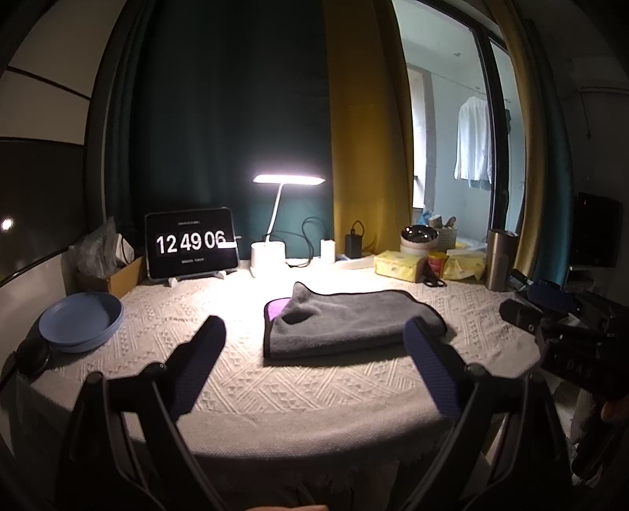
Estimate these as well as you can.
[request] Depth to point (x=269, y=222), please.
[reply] Point (x=269, y=222) is at a depth of 67.5 cm.
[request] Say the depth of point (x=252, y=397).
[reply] Judging by eye, point (x=252, y=397) is 24.0 cm from the camera.
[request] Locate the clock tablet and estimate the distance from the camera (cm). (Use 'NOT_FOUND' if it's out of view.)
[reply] (x=192, y=247), 56.9 cm
